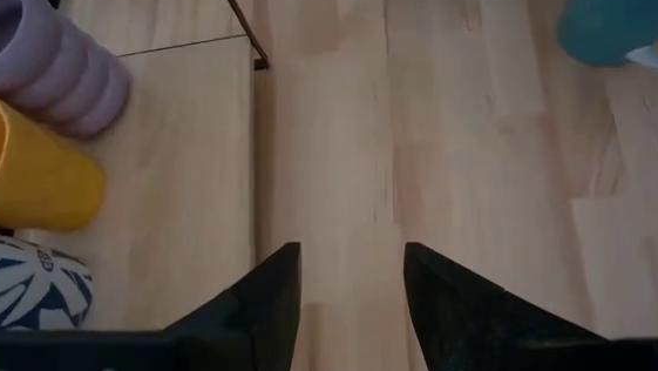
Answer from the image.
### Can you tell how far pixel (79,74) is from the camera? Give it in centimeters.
29 centimeters or so.

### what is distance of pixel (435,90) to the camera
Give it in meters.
It's 0.36 meters away.

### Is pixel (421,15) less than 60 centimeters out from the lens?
yes

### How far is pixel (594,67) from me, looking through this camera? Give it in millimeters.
340 millimeters or so.

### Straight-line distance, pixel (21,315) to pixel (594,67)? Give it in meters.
Looks like 0.48 meters.

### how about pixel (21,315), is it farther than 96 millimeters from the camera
yes

